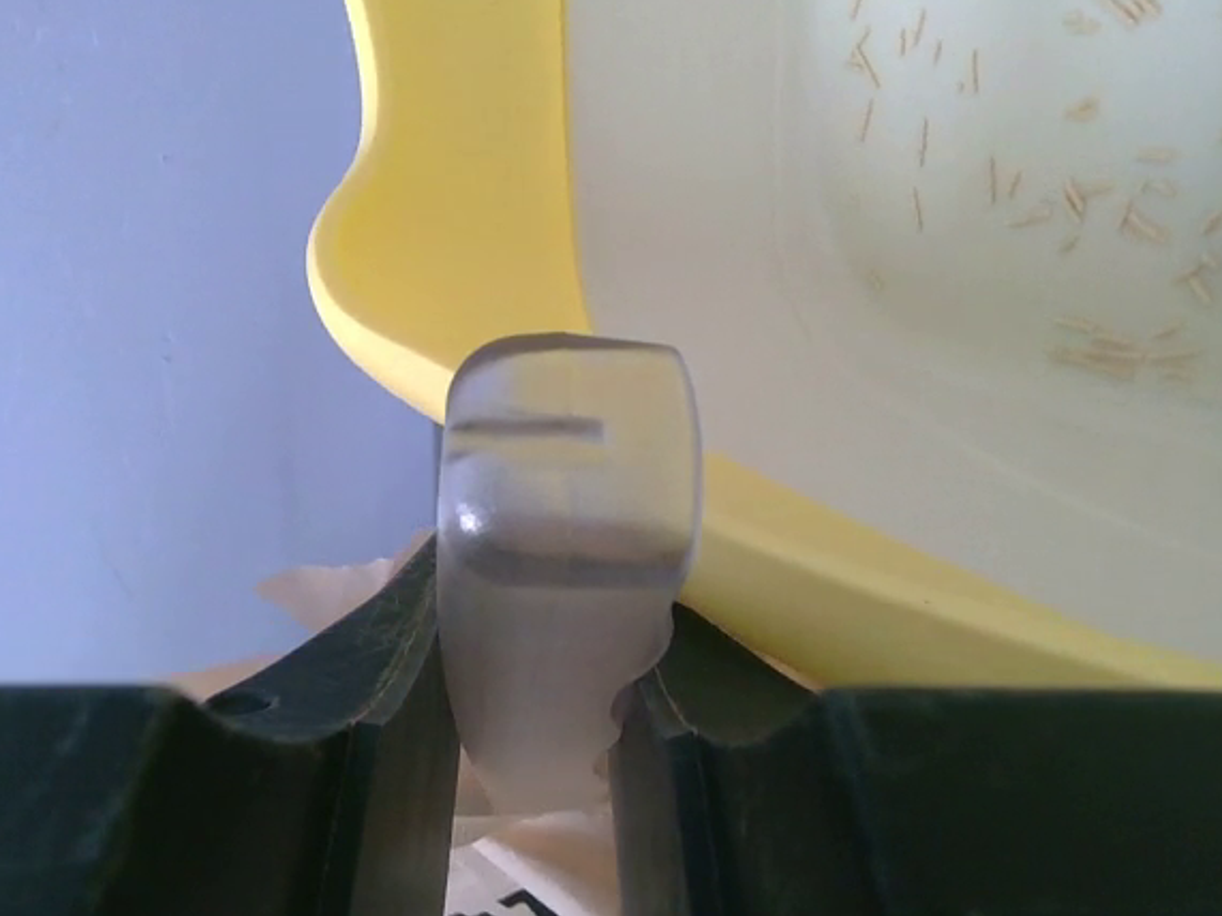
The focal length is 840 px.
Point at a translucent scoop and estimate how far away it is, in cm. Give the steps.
Pixel: (570, 480)
Opposite edges: (437, 573), (685, 573)
Size in pixels = 685 - 437 = 248 px
True size ~ 2.7 cm
Distance = focal length * true size / size in pixels = 840 * 2.7 / 248 = 9.1 cm
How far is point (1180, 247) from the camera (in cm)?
17.0
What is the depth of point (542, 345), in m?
0.091
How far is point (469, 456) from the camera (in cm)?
8.8
